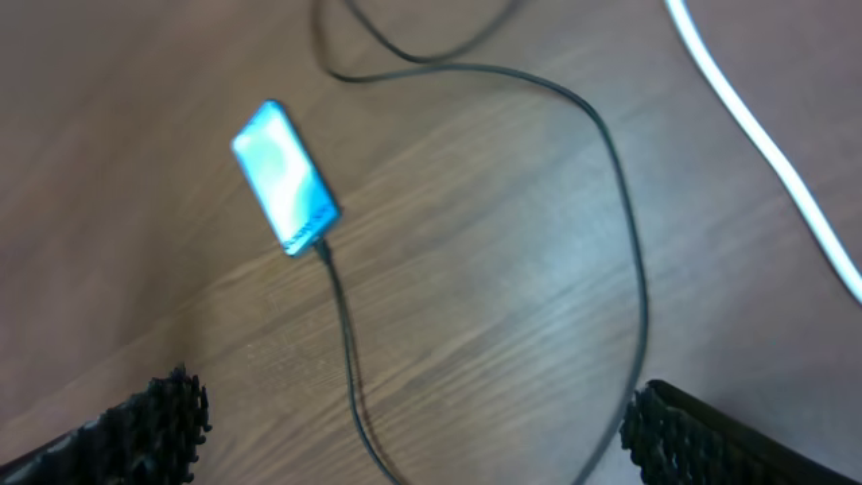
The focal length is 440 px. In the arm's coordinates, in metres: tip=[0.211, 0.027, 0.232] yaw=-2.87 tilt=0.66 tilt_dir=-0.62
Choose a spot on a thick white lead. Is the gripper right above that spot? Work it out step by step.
Thick white lead: pixel (806, 204)
Going straight down, the gripper lands at: (577, 312)
Offset right in the picture ~ 0.130 m
Offset up in the picture ~ 0.070 m
Picture right, in the arm's axes = (cos(yaw), sin(yaw)) = (cos(-2.87), sin(-2.87)) = (-0.963, -0.268)
Picture up, in the arm's axes = (-sin(yaw), cos(yaw)) = (0.268, -0.963)
Move = offset right * picture right + offset up * picture up = 0.130 * (-0.963, -0.268) + 0.070 * (0.268, -0.963) = (-0.106, -0.102) m
Goal = tip + move = (0.211, 0.027) + (-0.106, -0.102) = (0.105, -0.075) m
Length of the move = sqrt((-0.106)**2 + (-0.102)**2) = 0.147 m
Lined up (within 0.02 m)? 0.147 >= 0.02, so no
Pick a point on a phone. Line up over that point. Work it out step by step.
Phone: pixel (286, 181)
Going straight down, the gripper lands at: (577, 312)
Offset right in the picture ~ -0.277 m
Offset up in the picture ~ 0.117 m
Picture right, in the arm's axes = (cos(yaw), sin(yaw)) = (cos(-2.87), sin(-2.87)) = (-0.963, -0.268)
Picture up, in the arm's axes = (-sin(yaw), cos(yaw)) = (0.268, -0.963)
Move = offset right * picture right + offset up * picture up = -0.277 * (-0.963, -0.268) + 0.117 * (0.268, -0.963) = (0.298, -0.038) m
Goal = tip + move = (0.211, 0.027) + (0.298, -0.038) = (0.509, -0.011) m
Length of the move = sqrt(0.298**2 + (-0.038)**2) = 0.300 m
Already lined up (within 0.02 m)? 0.300 >= 0.02, so no
